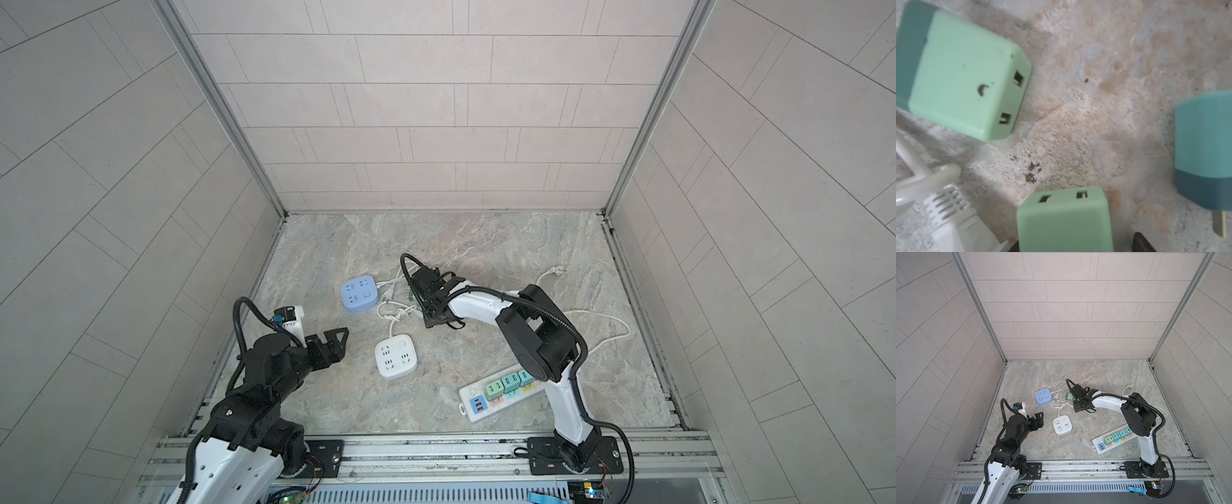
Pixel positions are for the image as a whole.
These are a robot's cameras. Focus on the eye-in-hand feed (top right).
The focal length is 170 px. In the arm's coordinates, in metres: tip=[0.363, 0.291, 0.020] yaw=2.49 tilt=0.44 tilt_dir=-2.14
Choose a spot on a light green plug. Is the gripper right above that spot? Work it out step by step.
Light green plug: pixel (1067, 235)
Spot straight below the gripper: (1076, 243)
Gap right in the picture ≈ -0.003 m
Gap up in the picture ≈ 0.017 m
Picture right, in the arm's axes = (cos(yaw), sin(yaw)) = (cos(2.49), sin(2.49)) = (-0.795, 0.606)
Picture up, in the arm's axes = (-sin(yaw), cos(yaw)) = (-0.606, -0.795)
Move = gap right × picture right + gap up × picture up = -0.003 × (-0.795, 0.606) + 0.017 × (-0.606, -0.795) = (-0.008, -0.015) m
New position = tip + move = (0.363, 0.291) + (-0.008, -0.015) = (0.355, 0.276) m
Distance to move = √((-0.008)² + (-0.015)²) = 0.017 m
Lined up (within 0.02 m)? 0.017 < 0.02, so yes
